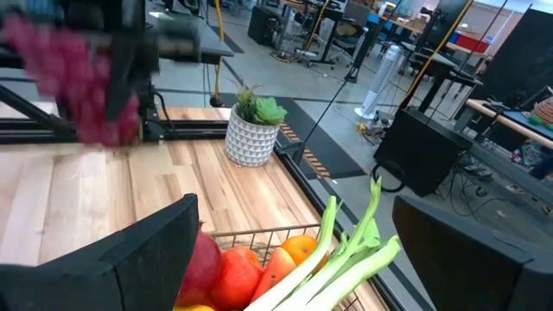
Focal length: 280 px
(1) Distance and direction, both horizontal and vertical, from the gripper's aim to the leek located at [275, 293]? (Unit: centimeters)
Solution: 1.0cm to the left, then 19.1cm down
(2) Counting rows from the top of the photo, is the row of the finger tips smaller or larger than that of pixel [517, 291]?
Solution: smaller
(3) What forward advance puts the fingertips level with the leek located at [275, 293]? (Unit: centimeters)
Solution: ~13.8cm
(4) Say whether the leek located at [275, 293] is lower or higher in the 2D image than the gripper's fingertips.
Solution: lower
